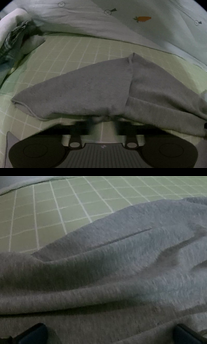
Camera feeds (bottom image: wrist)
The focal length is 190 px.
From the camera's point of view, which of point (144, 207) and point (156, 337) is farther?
point (144, 207)

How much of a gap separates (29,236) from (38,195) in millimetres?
133

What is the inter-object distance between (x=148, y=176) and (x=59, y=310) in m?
0.366

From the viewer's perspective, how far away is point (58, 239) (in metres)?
0.219

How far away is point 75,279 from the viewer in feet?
0.553

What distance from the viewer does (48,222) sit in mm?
257

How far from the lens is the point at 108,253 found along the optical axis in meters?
0.181

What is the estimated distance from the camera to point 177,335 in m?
0.111

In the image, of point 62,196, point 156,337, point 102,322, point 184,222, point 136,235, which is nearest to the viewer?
point 156,337

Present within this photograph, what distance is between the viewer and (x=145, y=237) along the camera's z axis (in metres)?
0.202

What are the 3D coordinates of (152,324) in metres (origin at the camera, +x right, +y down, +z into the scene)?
(0.037, 0.049, 0.139)

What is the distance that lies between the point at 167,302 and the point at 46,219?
198 mm

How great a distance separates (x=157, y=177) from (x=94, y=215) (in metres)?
0.227

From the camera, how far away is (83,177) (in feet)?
1.276

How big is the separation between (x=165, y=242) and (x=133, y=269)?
0.190 ft

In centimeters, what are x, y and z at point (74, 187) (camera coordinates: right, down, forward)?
(-5.5, -13.8, 34.8)

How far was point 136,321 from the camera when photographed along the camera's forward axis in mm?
142

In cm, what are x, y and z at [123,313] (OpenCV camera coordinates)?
(1.6, 4.2, 14.8)

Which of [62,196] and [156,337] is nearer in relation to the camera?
[156,337]

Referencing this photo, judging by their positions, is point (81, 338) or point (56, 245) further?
point (56, 245)

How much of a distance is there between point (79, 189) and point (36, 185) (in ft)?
0.332

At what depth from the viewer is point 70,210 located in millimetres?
280

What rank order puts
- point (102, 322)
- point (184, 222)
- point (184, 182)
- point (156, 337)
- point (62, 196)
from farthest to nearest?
point (184, 182)
point (62, 196)
point (184, 222)
point (102, 322)
point (156, 337)
